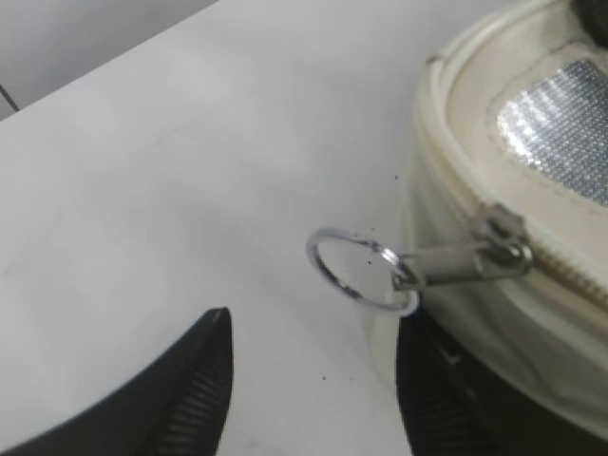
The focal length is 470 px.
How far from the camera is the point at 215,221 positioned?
251 millimetres

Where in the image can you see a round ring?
[366,269]

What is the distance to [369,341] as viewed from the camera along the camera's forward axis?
0.694 feet

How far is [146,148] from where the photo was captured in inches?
11.11

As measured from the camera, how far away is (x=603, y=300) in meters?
0.076

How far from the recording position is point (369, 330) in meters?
0.215

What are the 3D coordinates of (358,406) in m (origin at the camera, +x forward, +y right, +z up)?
(0.196, 0.023, -0.081)

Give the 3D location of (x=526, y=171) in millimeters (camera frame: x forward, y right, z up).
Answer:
(90, 43, 8)

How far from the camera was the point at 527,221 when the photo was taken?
0.270 ft

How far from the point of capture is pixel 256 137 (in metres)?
0.285

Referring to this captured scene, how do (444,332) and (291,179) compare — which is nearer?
(444,332)

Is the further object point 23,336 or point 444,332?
point 23,336

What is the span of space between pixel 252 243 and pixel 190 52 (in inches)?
6.55

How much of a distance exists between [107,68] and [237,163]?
13.1cm

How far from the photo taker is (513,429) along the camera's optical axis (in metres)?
0.068

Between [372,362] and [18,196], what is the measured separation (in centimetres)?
21.3

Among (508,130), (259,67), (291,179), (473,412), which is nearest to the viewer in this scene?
(473,412)

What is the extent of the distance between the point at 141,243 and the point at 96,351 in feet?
0.186
